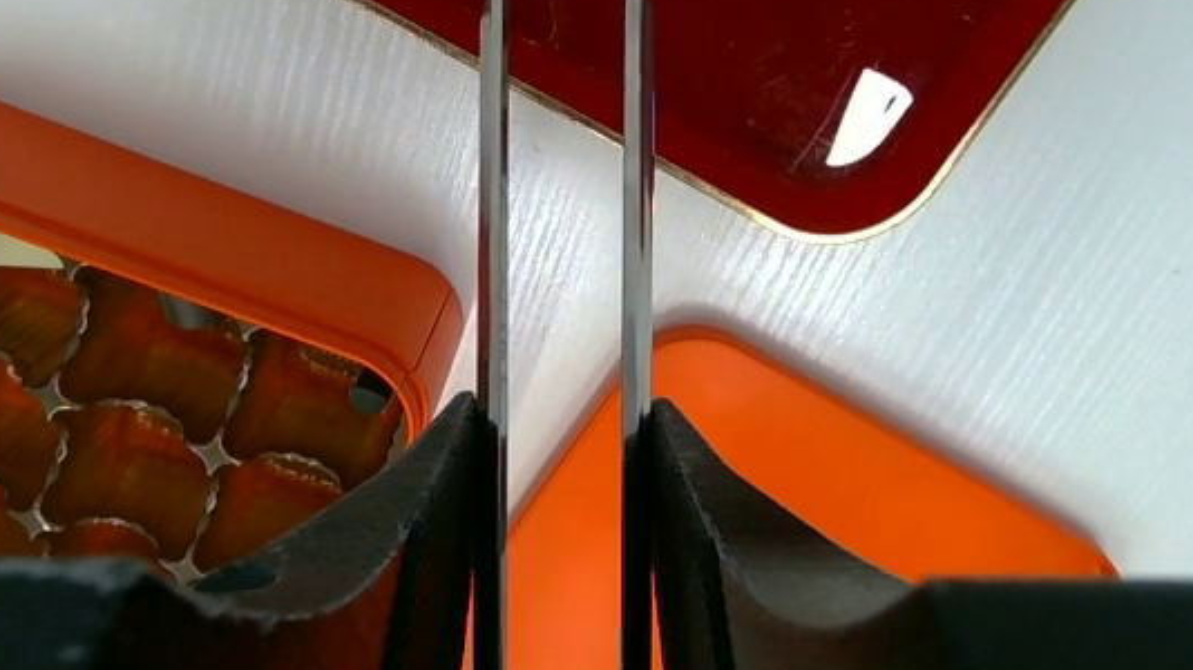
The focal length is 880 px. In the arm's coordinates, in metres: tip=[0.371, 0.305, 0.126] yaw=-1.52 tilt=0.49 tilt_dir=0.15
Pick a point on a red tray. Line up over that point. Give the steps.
Red tray: at (823, 3)
Going straight down, the gripper lands at: (590, 226)
Error right in the image ≈ 0.058 m
Error up in the image ≈ 0.061 m
Image right, in the arm's axes = (cos(yaw), sin(yaw)) = (cos(-1.52), sin(-1.52)) = (0.051, -0.999)
Image up, in the arm's axes = (-sin(yaw), cos(yaw)) = (0.999, 0.051)
Move = error right × image right + error up × image up = 0.058 × (0.051, -0.999) + 0.061 × (0.999, 0.051) = (0.064, -0.055) m
Goal = tip + move = (0.371, 0.305) + (0.064, -0.055) = (0.435, 0.250) m
Length of the move = √(0.064² + (-0.055)²) = 0.084 m
Lined up to begin with (within 0.02 m)? 0.084 ≥ 0.02, so no
